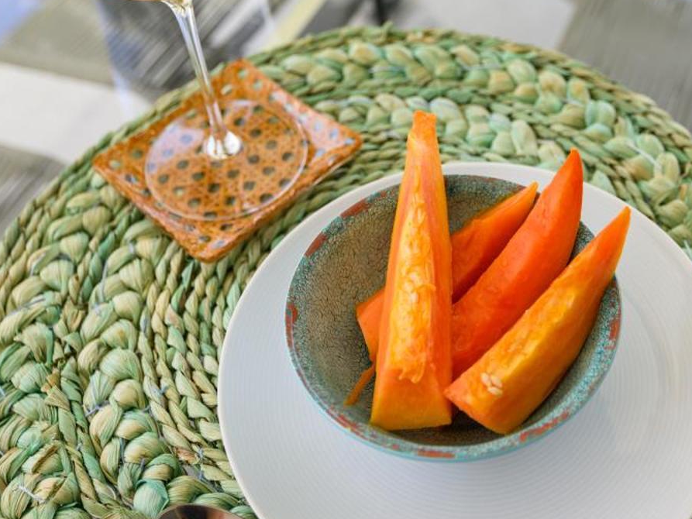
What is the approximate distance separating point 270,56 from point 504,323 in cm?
30

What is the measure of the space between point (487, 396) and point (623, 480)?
81 millimetres

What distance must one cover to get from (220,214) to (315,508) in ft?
0.65

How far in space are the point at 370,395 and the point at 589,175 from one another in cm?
21

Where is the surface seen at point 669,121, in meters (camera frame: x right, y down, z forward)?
(0.20, -0.08, 0.65)

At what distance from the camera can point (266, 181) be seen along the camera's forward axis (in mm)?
631

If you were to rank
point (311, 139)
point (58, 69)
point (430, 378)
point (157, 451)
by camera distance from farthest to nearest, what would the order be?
point (58, 69) > point (311, 139) > point (157, 451) > point (430, 378)

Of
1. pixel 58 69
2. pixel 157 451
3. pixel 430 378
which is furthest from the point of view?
pixel 58 69

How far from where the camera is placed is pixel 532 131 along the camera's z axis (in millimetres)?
645

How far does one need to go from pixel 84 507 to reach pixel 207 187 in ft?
0.65

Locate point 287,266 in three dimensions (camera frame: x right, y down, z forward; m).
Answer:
(-0.03, 0.00, 0.57)

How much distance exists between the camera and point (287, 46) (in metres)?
0.72

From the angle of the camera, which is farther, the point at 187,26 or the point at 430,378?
the point at 187,26

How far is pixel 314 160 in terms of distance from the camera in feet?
2.09

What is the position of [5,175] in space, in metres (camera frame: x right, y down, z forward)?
(-0.22, -0.06, 0.72)

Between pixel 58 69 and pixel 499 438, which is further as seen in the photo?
pixel 58 69

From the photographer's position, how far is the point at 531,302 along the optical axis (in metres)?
0.50

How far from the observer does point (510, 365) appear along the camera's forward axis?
1.48ft

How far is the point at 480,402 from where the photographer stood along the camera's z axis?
17.8 inches

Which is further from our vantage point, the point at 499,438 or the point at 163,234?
the point at 163,234

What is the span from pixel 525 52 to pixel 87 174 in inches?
11.4

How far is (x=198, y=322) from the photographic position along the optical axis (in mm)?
588

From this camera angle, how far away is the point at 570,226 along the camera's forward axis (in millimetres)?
495
